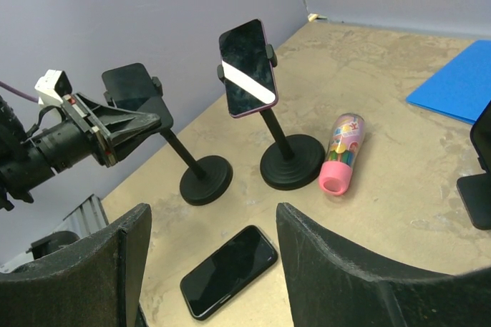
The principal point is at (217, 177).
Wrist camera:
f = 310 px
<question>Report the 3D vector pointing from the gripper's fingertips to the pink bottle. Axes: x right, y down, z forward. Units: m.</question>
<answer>(0.199, -0.090, 0.313)</answer>
